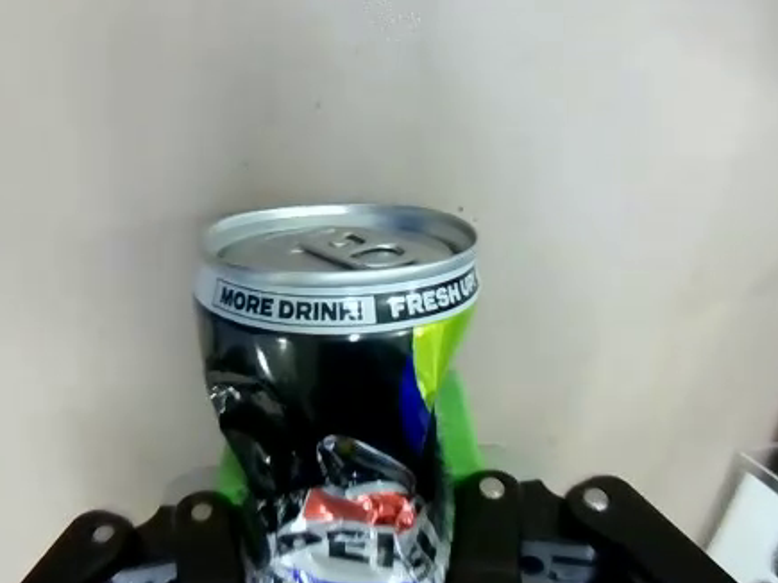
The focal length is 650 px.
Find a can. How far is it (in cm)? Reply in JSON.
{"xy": [331, 308], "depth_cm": 10.3}
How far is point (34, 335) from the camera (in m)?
0.173
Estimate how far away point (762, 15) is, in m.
0.144
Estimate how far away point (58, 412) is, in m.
0.180
